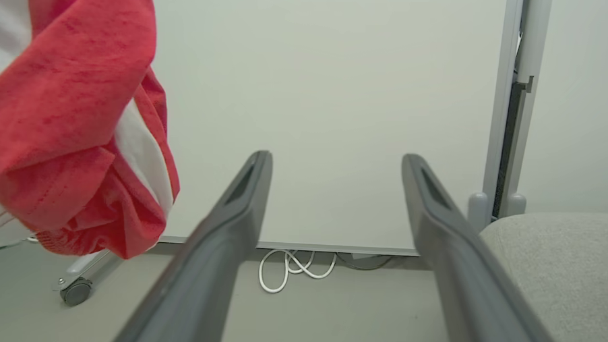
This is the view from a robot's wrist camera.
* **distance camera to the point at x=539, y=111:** 60.3 cm
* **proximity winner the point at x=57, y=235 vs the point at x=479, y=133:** the point at x=57, y=235
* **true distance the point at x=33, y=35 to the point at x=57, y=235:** 9.1 cm
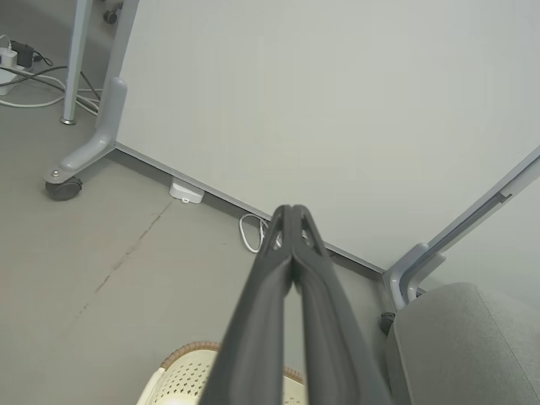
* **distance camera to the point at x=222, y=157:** 74.4 cm
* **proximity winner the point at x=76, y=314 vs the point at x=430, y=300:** the point at x=76, y=314
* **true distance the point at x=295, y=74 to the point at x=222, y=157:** 28.4 cm
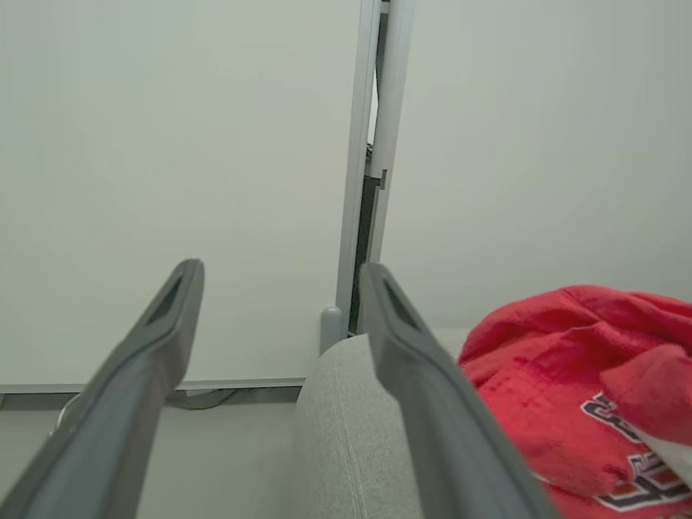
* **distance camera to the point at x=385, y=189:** 69.1 cm
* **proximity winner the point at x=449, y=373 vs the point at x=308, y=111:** the point at x=449, y=373
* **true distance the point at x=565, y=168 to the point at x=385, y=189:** 32.0 cm
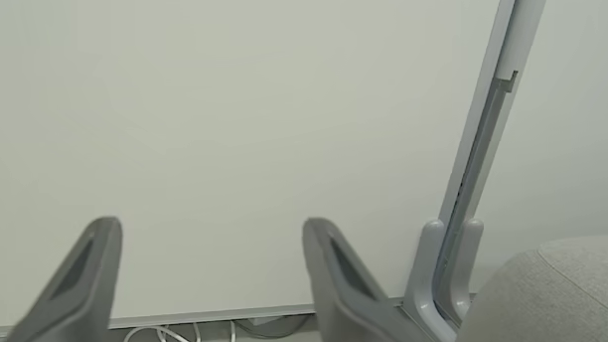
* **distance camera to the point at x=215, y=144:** 69.3 cm
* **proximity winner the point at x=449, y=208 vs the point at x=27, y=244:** the point at x=27, y=244
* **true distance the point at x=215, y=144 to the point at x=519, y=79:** 49.5 cm
